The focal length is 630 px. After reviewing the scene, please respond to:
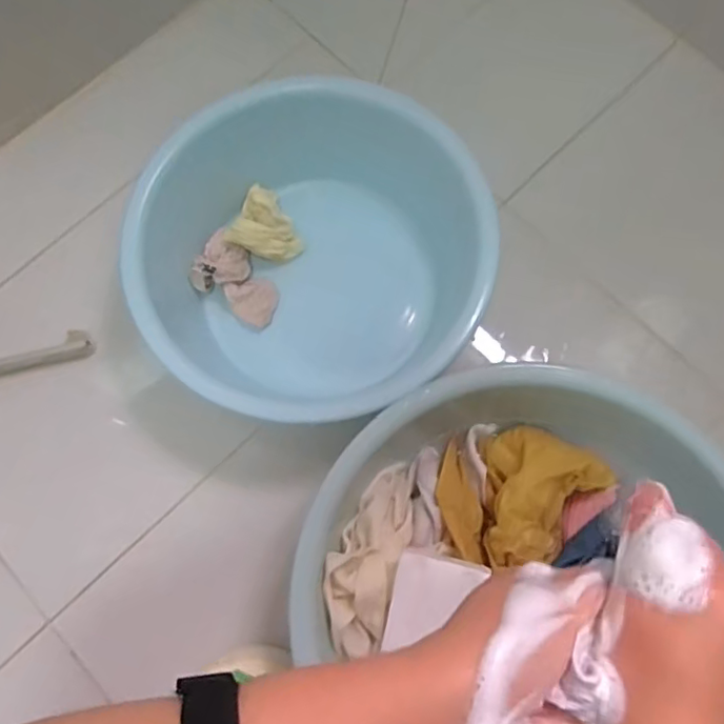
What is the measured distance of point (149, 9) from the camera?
2.623 feet

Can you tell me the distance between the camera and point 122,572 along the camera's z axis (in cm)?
58.8

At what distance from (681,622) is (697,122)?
2.056ft

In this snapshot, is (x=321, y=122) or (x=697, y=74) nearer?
(x=321, y=122)

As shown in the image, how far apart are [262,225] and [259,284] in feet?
0.190

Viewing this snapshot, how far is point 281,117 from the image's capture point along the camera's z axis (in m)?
0.573

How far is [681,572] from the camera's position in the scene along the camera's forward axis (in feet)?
0.863

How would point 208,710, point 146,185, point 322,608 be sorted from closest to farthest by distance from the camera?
point 208,710 < point 322,608 < point 146,185

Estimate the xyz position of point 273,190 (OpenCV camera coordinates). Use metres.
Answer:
(-0.091, -0.174, 0.644)

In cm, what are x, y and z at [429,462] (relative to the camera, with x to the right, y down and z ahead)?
(5.7, 8.4, 52.6)

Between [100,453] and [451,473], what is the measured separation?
0.433 m

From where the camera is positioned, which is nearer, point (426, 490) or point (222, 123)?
point (426, 490)

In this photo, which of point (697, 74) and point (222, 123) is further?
point (697, 74)

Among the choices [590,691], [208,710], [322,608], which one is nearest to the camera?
[208,710]

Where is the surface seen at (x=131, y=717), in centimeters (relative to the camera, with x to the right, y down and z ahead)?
(-8.3, 12.8, 22.8)

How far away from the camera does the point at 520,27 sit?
2.472 feet

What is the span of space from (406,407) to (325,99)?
287mm

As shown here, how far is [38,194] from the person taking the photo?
0.751 metres

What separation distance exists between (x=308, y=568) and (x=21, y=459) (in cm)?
40.4

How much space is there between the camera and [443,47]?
2.484 ft

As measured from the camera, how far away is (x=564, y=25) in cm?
74.7

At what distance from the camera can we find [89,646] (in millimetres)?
576
